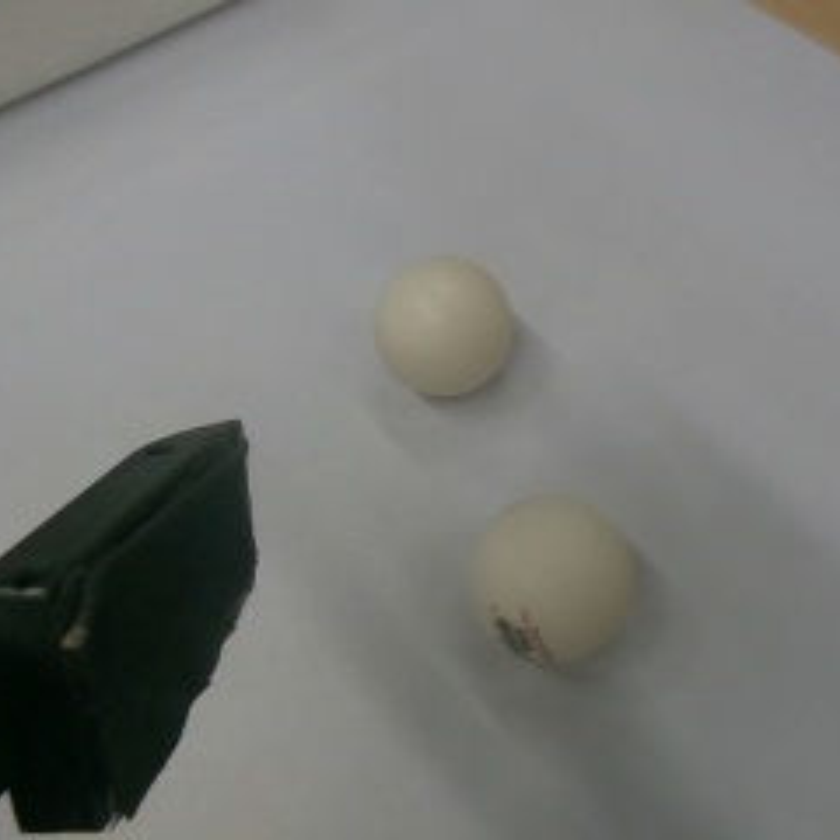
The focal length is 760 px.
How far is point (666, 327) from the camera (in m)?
0.25
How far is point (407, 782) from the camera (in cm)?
18.0
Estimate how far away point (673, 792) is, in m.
0.18
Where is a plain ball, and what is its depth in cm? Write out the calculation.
Position in the image: (446, 323)
Edge pixels: (376, 327), (512, 327)
Size in pixels = 512 - 376 = 136 px
Real size ~ 3.7 cm
Depth = focal length * real size / size in pixels = 760 * 3.7 / 136 = 20.7 cm
